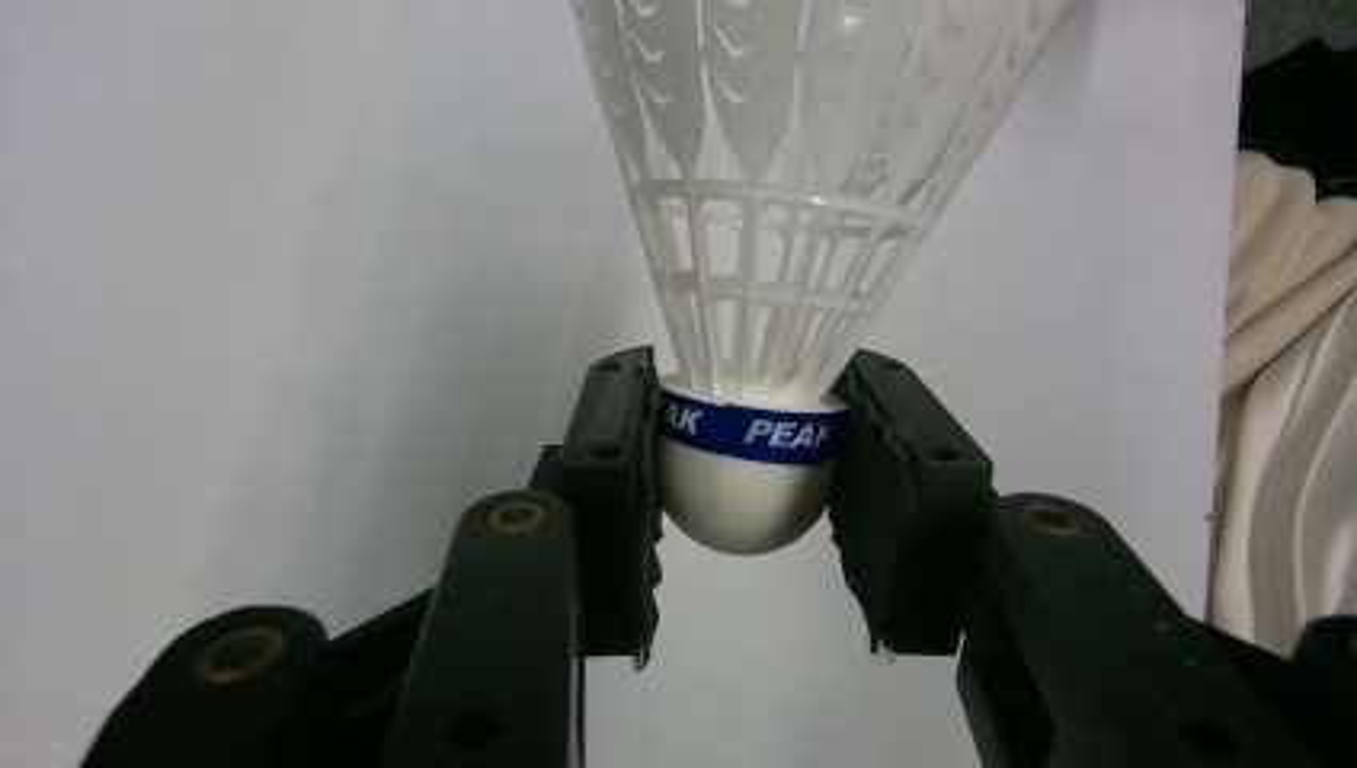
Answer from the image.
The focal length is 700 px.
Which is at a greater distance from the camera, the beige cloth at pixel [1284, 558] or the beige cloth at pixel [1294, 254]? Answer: As for the beige cloth at pixel [1284, 558] and the beige cloth at pixel [1294, 254], the farther away is the beige cloth at pixel [1294, 254].
